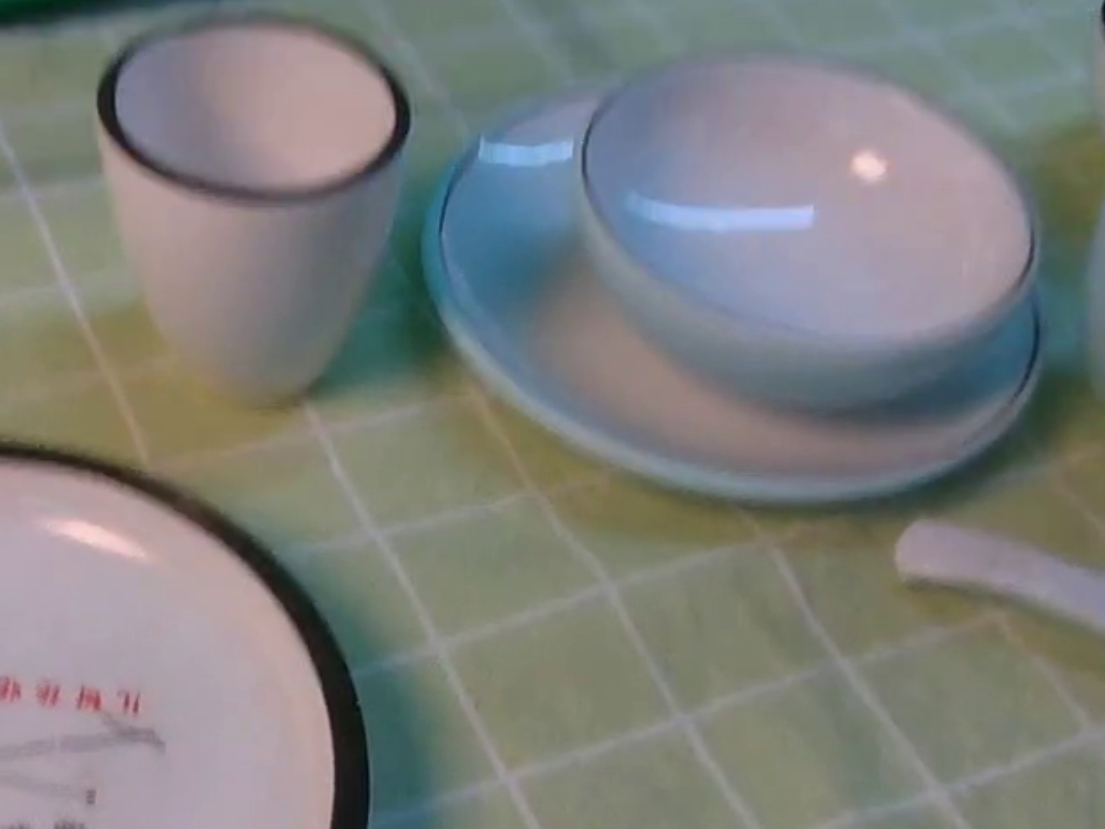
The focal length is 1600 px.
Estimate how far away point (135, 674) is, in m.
0.370
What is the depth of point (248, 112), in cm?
41.8
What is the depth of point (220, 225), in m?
0.374
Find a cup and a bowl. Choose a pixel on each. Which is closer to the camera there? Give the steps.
Cup: pixel (252, 105), depth ≈ 41.8 cm
Bowl: pixel (803, 215), depth ≈ 48.7 cm
Compare the depths: 41.8 < 48.7
Closer: cup
